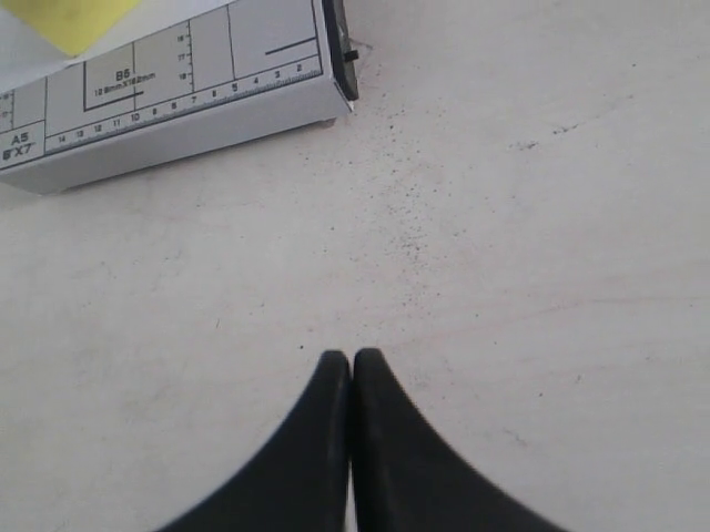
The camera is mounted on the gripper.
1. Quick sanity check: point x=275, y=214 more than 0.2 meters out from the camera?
Yes
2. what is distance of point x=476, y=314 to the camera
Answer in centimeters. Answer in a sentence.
Along the camera's viewing axis, point x=476, y=314 is 22.1 centimeters out.
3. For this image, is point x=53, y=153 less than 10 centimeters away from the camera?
No
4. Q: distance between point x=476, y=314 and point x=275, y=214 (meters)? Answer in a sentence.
The actual distance between point x=476, y=314 and point x=275, y=214 is close to 0.103 meters.
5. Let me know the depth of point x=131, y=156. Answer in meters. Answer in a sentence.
Relative to the camera, point x=131, y=156 sits at a depth of 0.263 meters.
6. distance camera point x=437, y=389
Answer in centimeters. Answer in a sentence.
In this image, the depth of point x=437, y=389 is roughly 21.8 centimeters.
